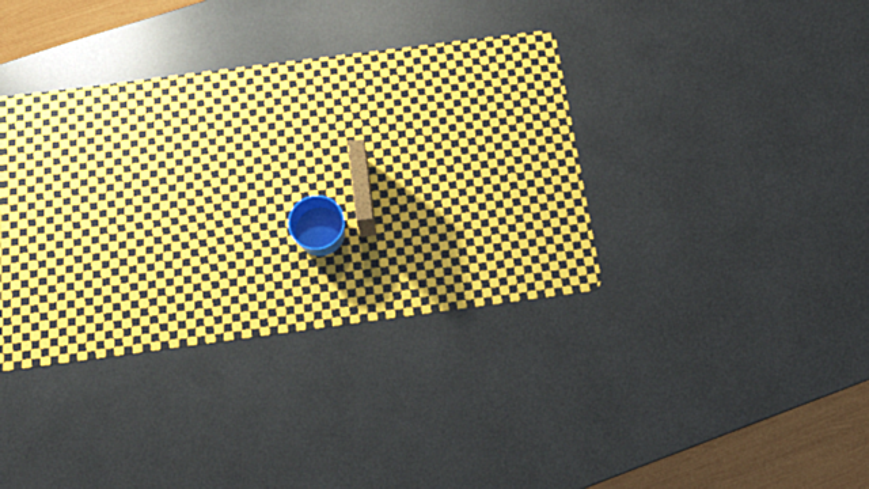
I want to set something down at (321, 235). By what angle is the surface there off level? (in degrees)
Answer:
0 deg
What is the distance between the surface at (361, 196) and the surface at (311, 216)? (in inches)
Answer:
3.1 inches
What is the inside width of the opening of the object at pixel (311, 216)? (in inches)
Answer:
2.1 inches
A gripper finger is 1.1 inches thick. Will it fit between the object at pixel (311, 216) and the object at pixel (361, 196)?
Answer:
No
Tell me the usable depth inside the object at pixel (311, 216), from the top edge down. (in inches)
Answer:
1.2 inches
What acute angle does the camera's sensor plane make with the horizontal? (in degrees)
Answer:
14 deg
